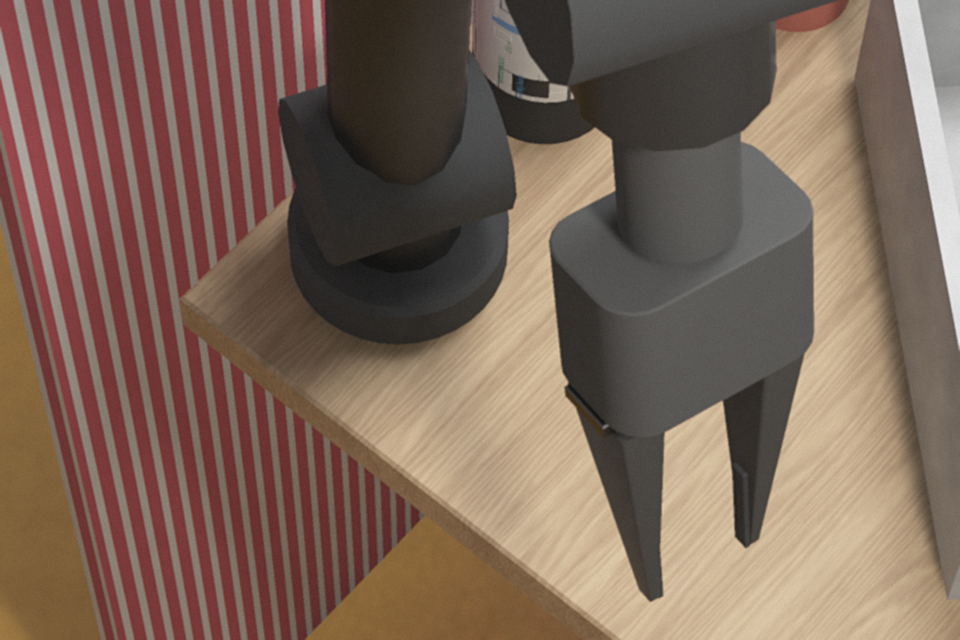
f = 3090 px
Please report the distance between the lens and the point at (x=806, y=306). It's 1.04m away.
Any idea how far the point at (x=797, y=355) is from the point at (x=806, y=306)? 0.02m or so.
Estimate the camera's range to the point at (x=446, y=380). 1.53m or so.
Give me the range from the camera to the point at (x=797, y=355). Estimated at 1.05m.
